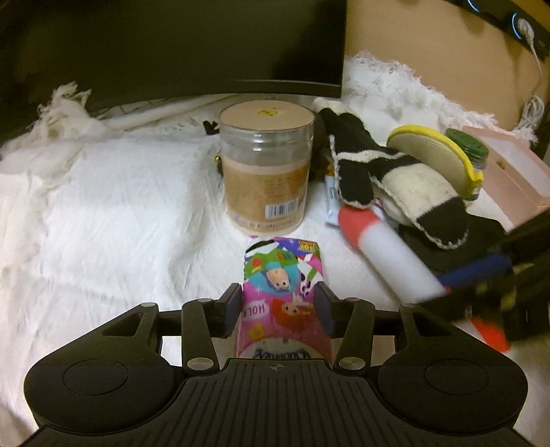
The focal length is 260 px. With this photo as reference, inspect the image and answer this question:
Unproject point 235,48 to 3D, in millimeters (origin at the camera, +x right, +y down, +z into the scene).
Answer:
(-50, -218, 254)

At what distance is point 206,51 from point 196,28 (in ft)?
0.12

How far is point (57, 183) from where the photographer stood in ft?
0.72

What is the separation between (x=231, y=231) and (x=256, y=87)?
0.18 meters

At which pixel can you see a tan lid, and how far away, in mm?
(246, 116), 177 mm

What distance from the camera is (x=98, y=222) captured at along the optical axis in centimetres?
20.0

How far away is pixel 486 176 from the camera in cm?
30.0

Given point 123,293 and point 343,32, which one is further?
point 343,32

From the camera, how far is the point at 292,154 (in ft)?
0.59

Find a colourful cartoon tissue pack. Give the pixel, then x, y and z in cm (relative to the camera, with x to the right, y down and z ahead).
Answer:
(282, 275), at (0.3, 2.7, 15.1)

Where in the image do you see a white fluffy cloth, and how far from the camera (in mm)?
(103, 206), 206 mm

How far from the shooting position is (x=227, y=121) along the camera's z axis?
0.563 ft

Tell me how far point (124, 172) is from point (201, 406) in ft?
0.83

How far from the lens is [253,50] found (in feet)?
0.84

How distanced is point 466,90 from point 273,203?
1.577ft

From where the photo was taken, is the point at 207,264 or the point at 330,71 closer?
the point at 207,264

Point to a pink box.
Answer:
(508,175)

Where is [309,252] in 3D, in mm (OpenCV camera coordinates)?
(22, 15, 169)

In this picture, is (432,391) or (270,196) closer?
(432,391)

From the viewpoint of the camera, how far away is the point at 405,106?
0.34 m

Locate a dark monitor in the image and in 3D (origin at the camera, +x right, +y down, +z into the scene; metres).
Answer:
[172,44], at (-0.133, -0.235, 0.247)

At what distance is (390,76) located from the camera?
0.33 m
